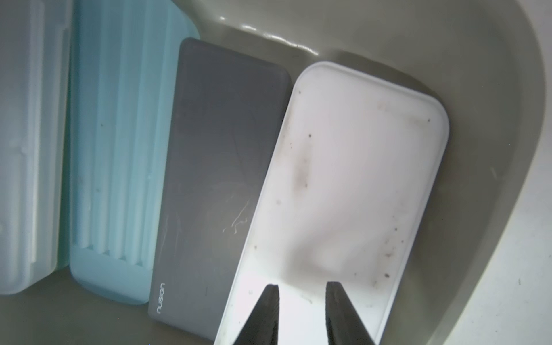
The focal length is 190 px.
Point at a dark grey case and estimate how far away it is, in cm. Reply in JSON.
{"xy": [233, 90], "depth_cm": 11.4}
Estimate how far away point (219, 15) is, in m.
0.127
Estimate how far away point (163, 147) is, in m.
0.135
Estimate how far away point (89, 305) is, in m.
0.152
